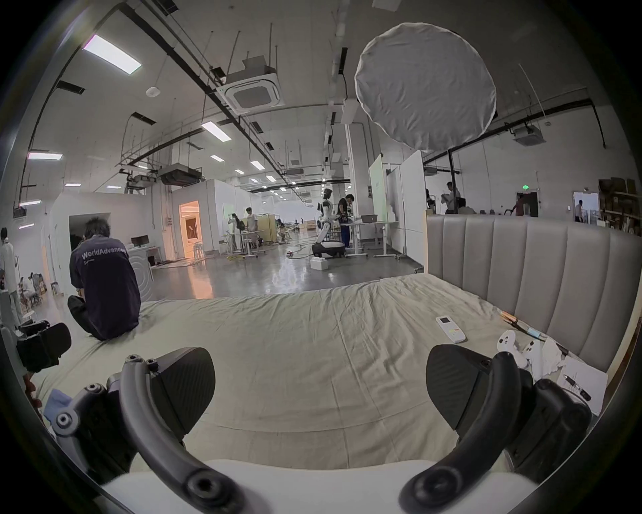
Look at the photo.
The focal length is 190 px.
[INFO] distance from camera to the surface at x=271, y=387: 14.9 in
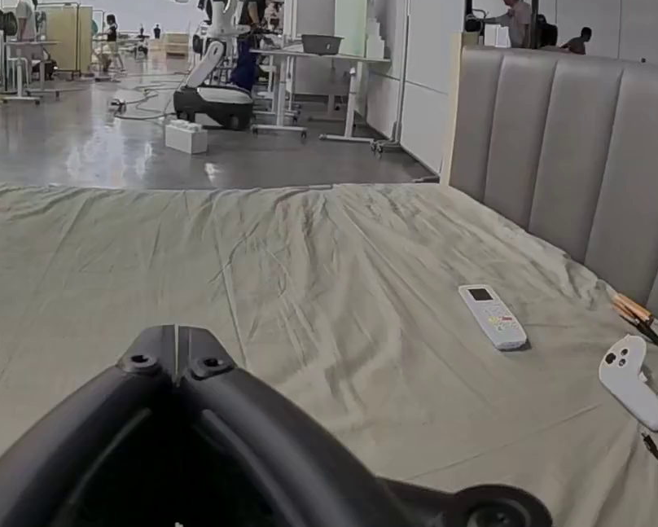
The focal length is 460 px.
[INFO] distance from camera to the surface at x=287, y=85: 179.3 in
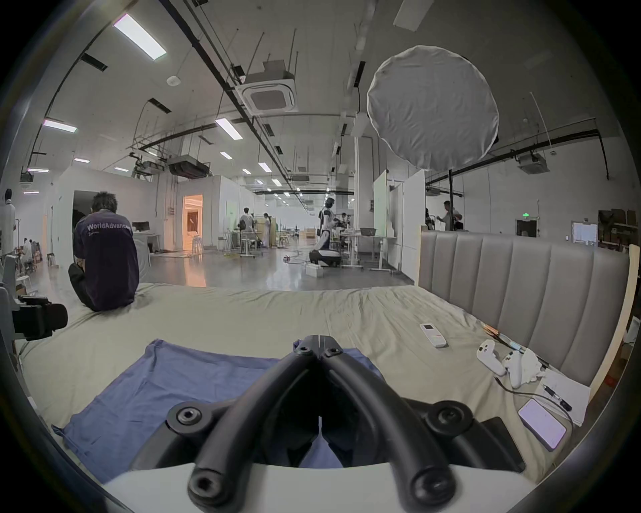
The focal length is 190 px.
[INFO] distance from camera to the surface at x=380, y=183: 161.4 in
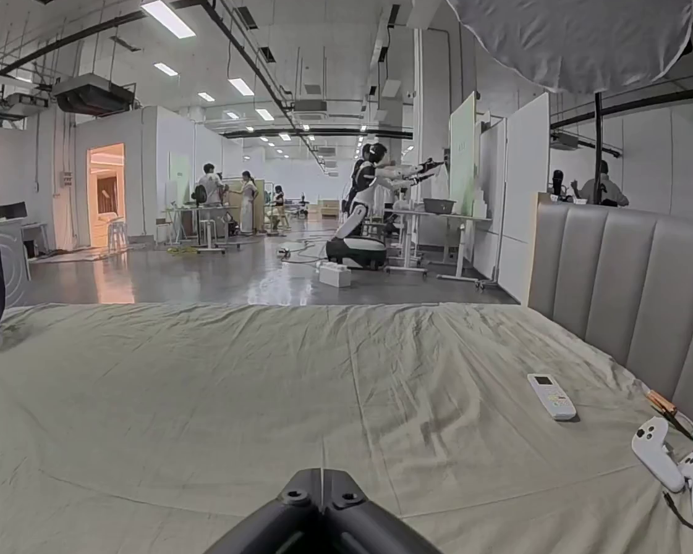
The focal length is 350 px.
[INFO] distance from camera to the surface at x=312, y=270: 164.9 in
